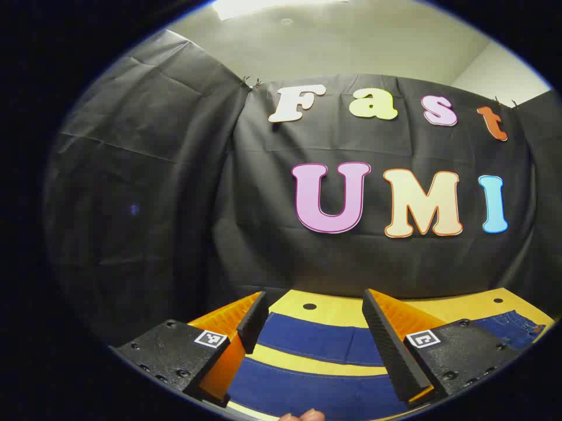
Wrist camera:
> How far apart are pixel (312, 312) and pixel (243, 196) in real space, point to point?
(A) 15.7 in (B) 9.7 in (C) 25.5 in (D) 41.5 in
(C)
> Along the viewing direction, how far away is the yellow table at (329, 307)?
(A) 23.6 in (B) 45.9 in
(A)
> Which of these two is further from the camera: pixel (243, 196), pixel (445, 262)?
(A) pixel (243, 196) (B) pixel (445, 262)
(A)
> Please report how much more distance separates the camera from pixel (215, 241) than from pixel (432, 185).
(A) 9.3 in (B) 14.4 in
(B)
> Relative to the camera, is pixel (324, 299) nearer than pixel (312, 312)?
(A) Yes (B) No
(B)
